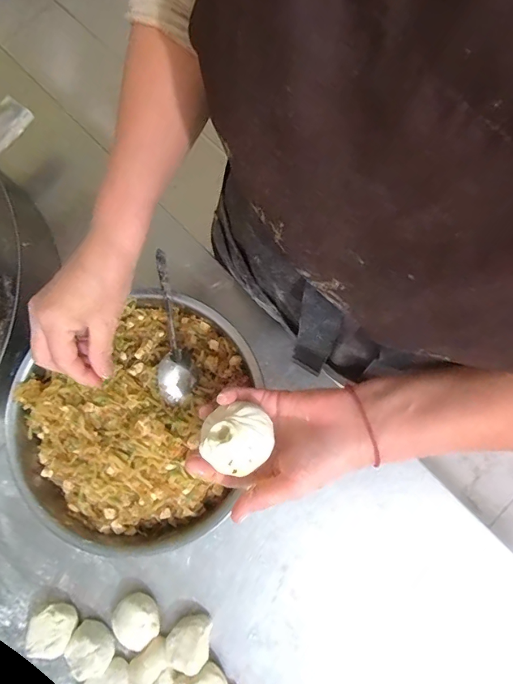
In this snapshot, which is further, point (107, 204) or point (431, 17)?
point (107, 204)

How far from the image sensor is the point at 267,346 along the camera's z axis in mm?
494

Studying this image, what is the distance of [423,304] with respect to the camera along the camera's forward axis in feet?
0.66

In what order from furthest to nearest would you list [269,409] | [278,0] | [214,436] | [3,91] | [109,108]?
[109,108], [3,91], [269,409], [214,436], [278,0]

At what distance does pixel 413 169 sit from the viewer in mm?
170

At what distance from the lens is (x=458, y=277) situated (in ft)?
0.60

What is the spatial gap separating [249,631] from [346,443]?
0.957 feet

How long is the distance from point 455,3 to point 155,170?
257 mm

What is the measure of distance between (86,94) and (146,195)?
1.42m

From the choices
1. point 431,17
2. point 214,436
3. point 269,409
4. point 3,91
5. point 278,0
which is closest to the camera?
point 431,17

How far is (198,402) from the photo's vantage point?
40.1cm

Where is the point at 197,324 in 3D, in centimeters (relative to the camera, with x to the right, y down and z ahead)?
(-6.4, -1.9, 43.8)

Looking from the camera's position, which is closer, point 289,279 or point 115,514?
point 289,279

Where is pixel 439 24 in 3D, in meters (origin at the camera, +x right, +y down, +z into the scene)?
(0.059, -0.102, 0.130)

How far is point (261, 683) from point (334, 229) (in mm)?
473

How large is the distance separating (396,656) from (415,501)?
17.8cm

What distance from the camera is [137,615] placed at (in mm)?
423

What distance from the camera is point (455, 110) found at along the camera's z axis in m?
0.14

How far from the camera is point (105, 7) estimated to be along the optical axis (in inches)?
61.22

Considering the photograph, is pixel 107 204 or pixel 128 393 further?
pixel 128 393

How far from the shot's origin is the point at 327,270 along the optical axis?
22.9cm

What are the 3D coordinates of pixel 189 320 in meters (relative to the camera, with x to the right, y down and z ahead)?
(-0.073, -0.024, 0.440)

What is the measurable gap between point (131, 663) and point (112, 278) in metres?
0.40
